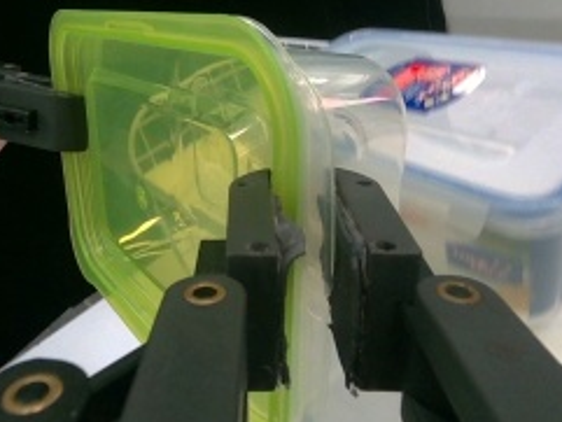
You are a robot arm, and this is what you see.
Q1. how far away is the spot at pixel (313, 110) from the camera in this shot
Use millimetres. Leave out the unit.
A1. 95

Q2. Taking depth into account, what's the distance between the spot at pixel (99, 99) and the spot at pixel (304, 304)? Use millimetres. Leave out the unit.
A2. 139

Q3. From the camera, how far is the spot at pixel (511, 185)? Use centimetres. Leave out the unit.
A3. 17.9

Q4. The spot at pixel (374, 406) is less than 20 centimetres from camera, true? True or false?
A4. False.

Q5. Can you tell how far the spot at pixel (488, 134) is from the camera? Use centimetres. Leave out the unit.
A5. 20.5

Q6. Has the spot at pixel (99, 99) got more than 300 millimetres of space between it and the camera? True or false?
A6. False.

